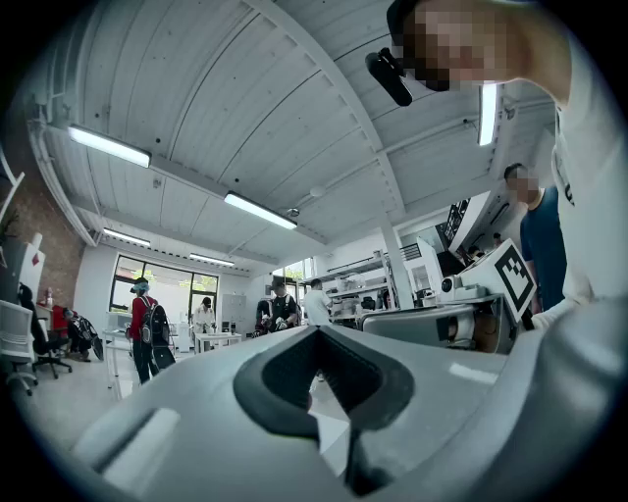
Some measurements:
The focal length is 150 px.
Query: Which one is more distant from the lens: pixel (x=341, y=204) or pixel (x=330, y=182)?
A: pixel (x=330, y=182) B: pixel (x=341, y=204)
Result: B: pixel (x=341, y=204)
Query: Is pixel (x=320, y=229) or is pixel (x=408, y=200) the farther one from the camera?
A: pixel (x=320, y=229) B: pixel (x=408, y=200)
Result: A: pixel (x=320, y=229)
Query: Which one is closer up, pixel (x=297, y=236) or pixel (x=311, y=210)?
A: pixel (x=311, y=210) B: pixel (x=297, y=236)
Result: A: pixel (x=311, y=210)
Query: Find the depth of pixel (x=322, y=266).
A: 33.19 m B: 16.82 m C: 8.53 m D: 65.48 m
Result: C: 8.53 m
